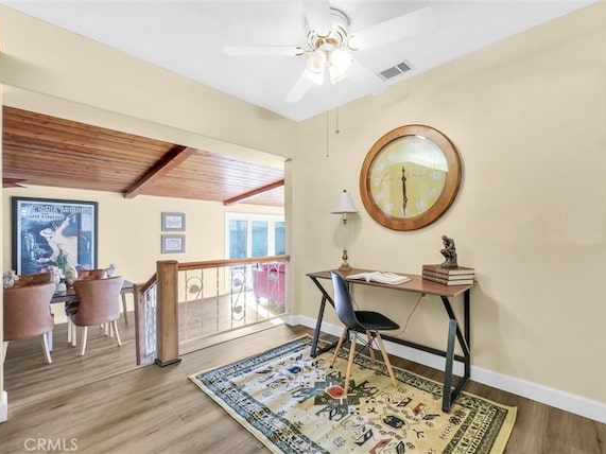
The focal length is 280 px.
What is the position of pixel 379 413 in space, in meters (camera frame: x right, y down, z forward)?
(0.50, 1.22, 1.80)

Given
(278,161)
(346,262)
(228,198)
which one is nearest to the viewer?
(346,262)

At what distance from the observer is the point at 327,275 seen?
2.67m

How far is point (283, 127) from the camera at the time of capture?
137 inches

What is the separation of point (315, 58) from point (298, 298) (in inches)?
106

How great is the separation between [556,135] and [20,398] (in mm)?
4300

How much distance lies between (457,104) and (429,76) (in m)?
0.39

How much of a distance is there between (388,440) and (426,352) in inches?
41.2

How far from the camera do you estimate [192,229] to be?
6250 millimetres

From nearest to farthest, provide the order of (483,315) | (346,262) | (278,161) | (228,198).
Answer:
(483,315)
(346,262)
(278,161)
(228,198)

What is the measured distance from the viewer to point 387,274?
2.40 metres

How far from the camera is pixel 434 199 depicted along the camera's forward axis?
7.79 ft

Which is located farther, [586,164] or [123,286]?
[123,286]

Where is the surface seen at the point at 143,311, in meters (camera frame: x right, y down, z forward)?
(-1.52, 0.81, 2.72)

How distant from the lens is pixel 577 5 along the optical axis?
174 centimetres

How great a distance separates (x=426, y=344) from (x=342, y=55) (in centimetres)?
241

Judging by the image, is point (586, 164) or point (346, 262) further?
point (346, 262)

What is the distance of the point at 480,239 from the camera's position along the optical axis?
7.06ft

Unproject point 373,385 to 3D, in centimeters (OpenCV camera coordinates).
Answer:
(54, 122, 212)

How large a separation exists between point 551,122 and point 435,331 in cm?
181

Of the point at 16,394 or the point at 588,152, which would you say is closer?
the point at 588,152

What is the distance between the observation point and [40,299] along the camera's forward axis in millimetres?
2766

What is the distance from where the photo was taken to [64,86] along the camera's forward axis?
6.75 ft
